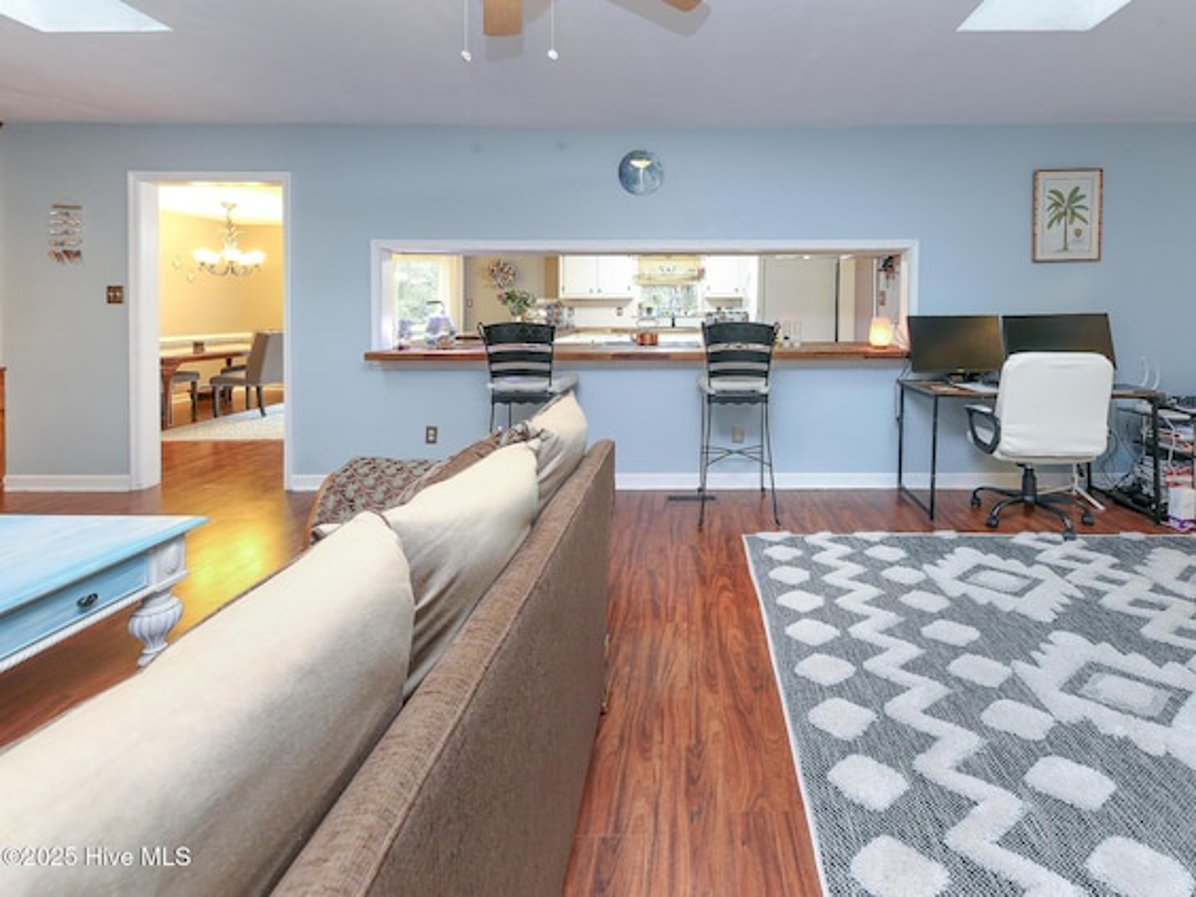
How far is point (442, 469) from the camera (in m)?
1.837
